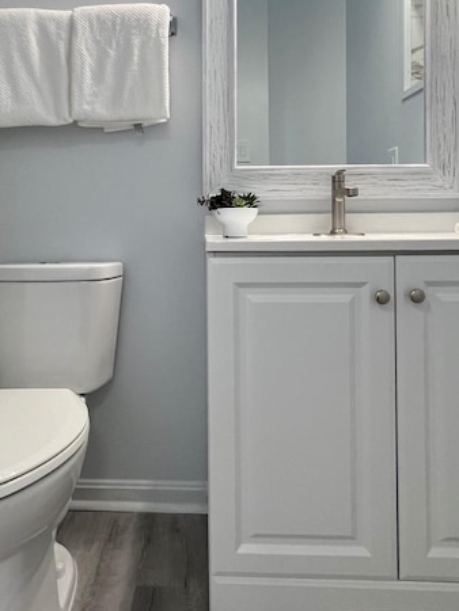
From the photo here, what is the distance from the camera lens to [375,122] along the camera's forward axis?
1.78 m

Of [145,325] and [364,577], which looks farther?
[145,325]

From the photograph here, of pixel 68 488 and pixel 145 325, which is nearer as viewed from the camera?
pixel 68 488

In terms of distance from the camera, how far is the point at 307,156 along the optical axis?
5.86 ft

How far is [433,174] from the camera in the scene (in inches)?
71.2

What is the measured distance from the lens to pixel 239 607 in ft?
4.51

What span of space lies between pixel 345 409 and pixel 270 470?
0.66 feet

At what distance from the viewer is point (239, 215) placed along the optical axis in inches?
62.6

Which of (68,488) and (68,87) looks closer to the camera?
(68,488)

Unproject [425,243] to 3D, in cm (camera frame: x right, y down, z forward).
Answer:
(40, -13, 130)

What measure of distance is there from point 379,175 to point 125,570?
1.27 meters

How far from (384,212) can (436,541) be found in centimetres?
88

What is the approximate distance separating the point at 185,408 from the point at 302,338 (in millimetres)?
720

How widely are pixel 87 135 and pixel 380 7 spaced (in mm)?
943

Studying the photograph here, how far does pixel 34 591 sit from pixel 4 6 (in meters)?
1.59

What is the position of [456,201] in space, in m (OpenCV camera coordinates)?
(0.66, -0.31, 1.82)

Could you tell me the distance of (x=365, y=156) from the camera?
1.79 meters

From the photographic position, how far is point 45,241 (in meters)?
1.84

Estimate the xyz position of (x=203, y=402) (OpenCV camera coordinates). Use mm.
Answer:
(-86, 288, 1927)

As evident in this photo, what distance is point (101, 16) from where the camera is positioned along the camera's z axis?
5.45 ft

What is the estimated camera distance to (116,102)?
171 cm
